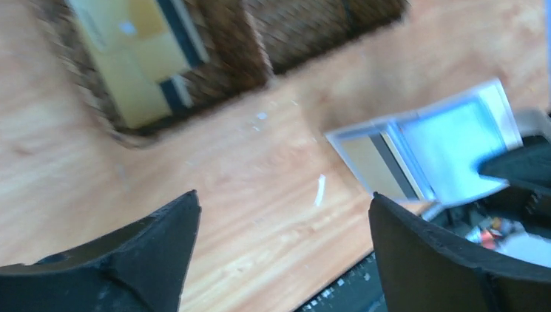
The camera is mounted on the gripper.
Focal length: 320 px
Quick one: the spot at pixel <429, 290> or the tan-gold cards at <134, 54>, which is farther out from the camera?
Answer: It would be the tan-gold cards at <134, 54>.
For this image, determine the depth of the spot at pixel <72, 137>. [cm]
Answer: 23.9 centimeters, roughly.
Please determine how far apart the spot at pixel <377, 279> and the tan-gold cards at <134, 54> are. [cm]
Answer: Straight line: 37.6 centimeters.
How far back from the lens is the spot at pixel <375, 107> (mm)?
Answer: That's 376 millimeters.
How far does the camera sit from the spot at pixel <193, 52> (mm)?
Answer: 272 millimeters, roughly.
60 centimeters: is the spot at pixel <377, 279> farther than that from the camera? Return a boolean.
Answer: false
